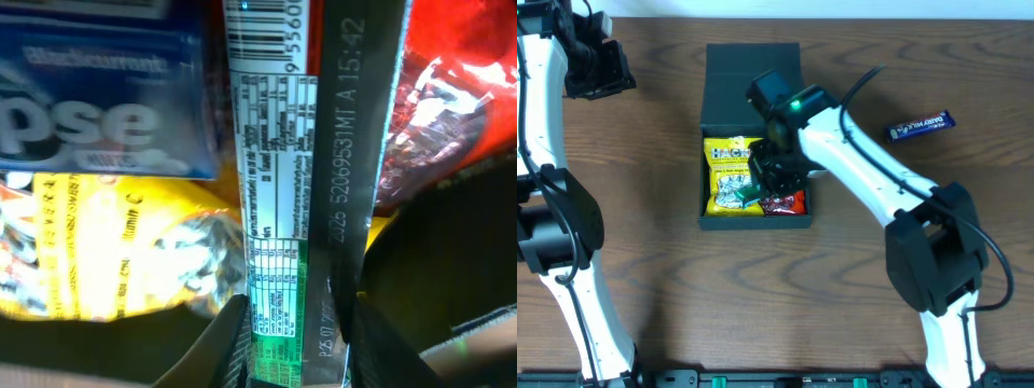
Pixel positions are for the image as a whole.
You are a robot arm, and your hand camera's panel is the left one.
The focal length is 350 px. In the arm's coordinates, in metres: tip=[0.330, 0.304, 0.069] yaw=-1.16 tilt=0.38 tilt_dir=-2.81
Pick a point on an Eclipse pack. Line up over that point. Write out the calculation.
Eclipse pack: pixel (72, 108)
Spot straight below the gripper: (294, 320)
Error right in the picture ≈ -0.040 m
Error up in the picture ≈ 0.059 m
Picture right, in the arm's axes = (cos(yaw), sin(yaw)) = (cos(-1.16), sin(-1.16)) = (0.399, -0.917)
Picture up, in the arm's axes = (-sin(yaw), cos(yaw)) = (0.917, 0.399)
Move = error right × picture right + error up × picture up = -0.040 × (0.399, -0.917) + 0.059 × (0.917, 0.399) = (0.038, 0.060) m
Target = tip + move = (0.330, 0.304) + (0.038, 0.060) = (0.368, 0.364) m
Length of the move = √(0.038² + 0.060²) = 0.071 m
Lined up already (within 0.02 m)? 0.071 ≥ 0.02, so no
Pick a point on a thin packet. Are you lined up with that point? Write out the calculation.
Thin packet: pixel (276, 216)
Spot straight below the gripper: (294, 320)
Error right in the picture ≈ -0.004 m
Error up in the picture ≈ 0.033 m
Picture right, in the arm's axes = (cos(yaw), sin(yaw)) = (cos(-1.16), sin(-1.16)) = (0.399, -0.917)
Picture up, in the arm's axes = (-sin(yaw), cos(yaw)) = (0.917, 0.399)
Move = error right × picture right + error up × picture up = -0.004 × (0.399, -0.917) + 0.033 × (0.917, 0.399) = (0.029, 0.017) m
Target = tip + move = (0.330, 0.304) + (0.029, 0.017) = (0.359, 0.321) m
Length of the move = √(0.029² + 0.017²) = 0.034 m
Lined up (within 0.02 m)? 0.034 ≥ 0.02, so no
